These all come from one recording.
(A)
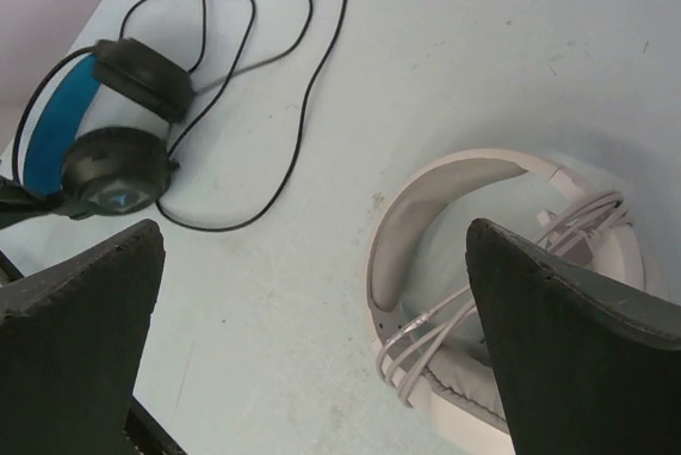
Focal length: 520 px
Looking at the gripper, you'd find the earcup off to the left in this shot.
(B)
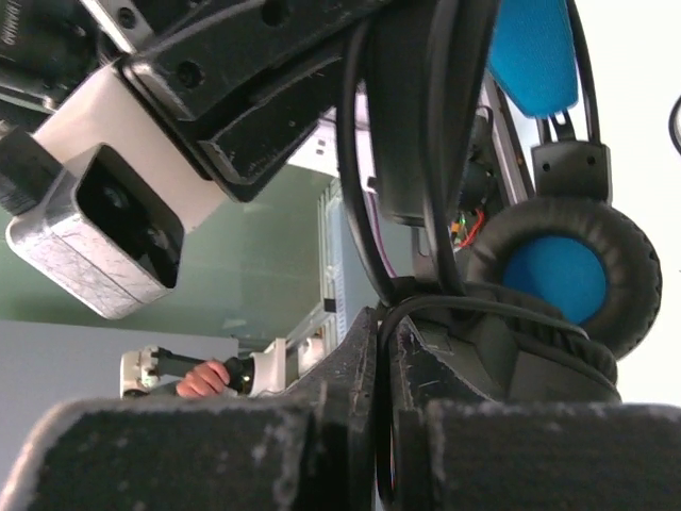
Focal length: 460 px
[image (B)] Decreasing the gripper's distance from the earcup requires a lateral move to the right.
